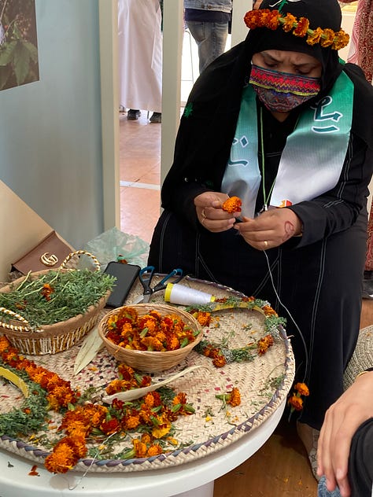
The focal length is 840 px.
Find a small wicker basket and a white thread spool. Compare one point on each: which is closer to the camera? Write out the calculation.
Small wicker basket: at (150, 356), depth ≈ 148.2 cm
White thread spool: at (186, 295), depth ≈ 175.2 cm
Comparison: 148.2 < 175.2
Answer: small wicker basket
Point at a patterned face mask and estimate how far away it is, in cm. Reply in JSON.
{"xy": [282, 88], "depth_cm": 177.8}
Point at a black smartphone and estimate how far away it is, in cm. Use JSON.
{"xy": [121, 281], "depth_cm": 181.5}
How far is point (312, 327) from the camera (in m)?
1.85
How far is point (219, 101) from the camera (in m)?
1.94
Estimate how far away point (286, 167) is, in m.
1.92
